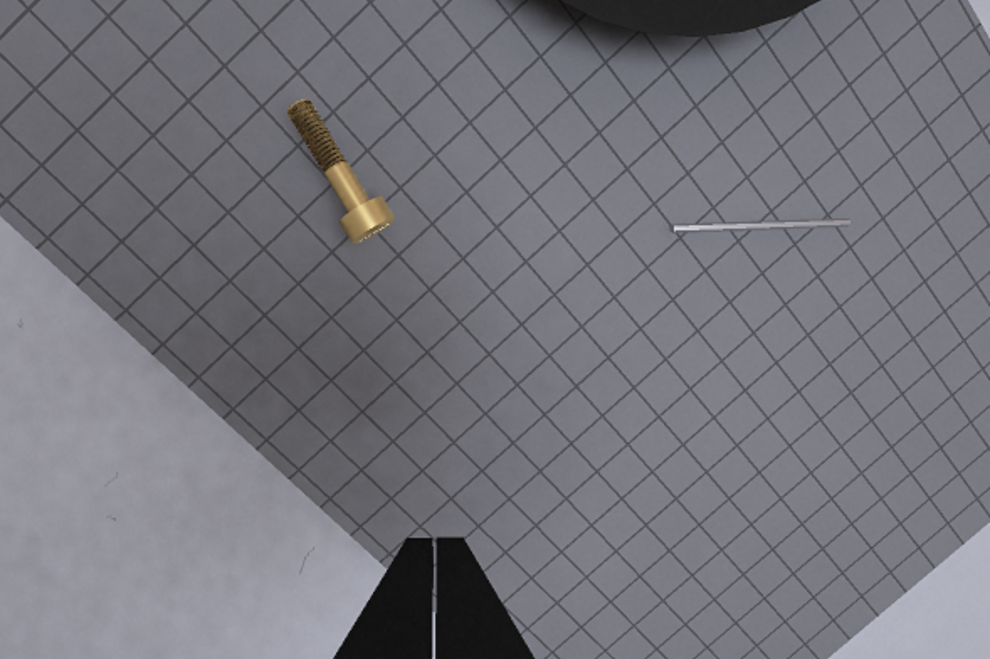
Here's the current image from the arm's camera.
| the driver bit at (760,226) distance along gripper axis | 7 cm. |
| the spot at (658,12) distance along gripper axis | 5 cm. |
| the bolt at (340,175) distance along gripper axis | 5 cm. |
| the spot at (874,491) distance along gripper axis | 9 cm. |
| the spot at (142,367) distance along gripper axis | 7 cm. |
| required lateral move for the bolt at (340,175) | Left. |
| lateral move to align with the driver bit at (760,226) | Right by 14 cm. |
| tool-frame up/down offset to the driver bit at (760,226) | Up by 10 cm. |
